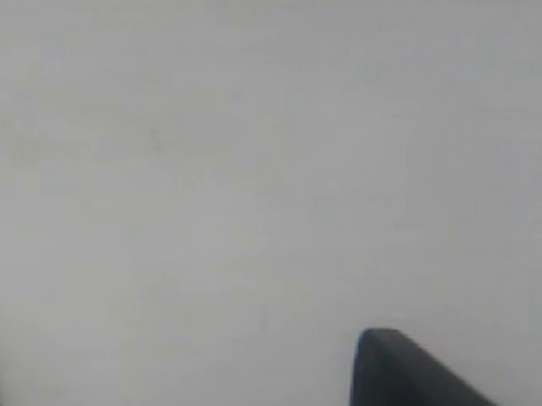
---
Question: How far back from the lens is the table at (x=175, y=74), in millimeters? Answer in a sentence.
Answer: I'd say 180 mm.

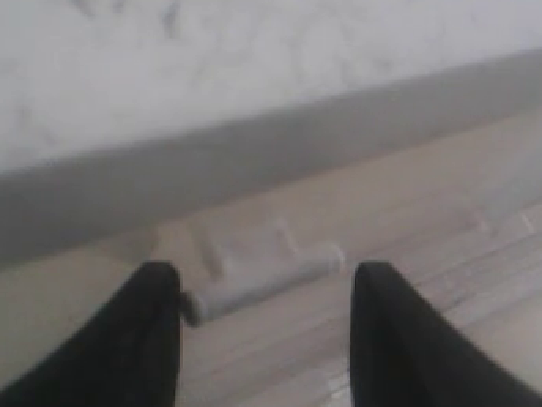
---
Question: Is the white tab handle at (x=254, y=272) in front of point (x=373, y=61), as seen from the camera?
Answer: No

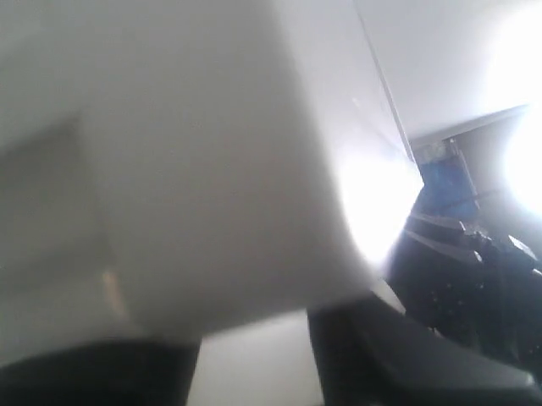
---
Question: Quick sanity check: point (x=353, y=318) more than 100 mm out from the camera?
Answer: No

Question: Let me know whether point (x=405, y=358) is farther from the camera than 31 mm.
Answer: Yes

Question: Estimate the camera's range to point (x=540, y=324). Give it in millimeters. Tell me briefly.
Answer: Maybe 246 mm.

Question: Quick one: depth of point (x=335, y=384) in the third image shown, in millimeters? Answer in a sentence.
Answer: That's 91 mm.

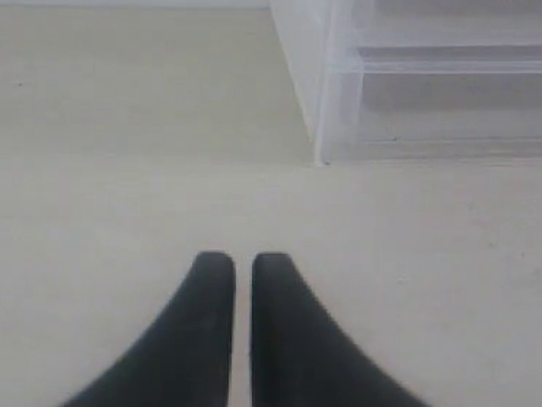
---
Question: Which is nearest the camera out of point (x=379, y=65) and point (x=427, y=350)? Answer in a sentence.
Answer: Point (x=427, y=350) is nearer.

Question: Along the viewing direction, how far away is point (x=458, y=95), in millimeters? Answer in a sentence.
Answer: It's 471 mm away.

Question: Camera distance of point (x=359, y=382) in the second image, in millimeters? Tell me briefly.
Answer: Roughly 128 mm.

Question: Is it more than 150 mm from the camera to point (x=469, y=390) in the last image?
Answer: Yes

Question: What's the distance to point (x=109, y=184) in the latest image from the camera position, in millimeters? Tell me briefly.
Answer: 449 mm from the camera.

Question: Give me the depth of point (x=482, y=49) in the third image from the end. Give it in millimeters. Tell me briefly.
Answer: Close to 90 mm.

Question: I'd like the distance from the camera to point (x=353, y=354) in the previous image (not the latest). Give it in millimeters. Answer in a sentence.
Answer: Its depth is about 76 mm.

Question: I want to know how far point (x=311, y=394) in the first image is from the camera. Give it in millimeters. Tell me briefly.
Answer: Depth: 162 mm.

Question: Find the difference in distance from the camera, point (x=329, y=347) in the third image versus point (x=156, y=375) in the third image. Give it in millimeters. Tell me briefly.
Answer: Around 33 mm, I think.

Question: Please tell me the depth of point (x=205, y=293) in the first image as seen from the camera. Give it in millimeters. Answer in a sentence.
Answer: I'd say 169 mm.

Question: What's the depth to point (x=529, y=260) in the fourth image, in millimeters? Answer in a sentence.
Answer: It's 417 mm away.

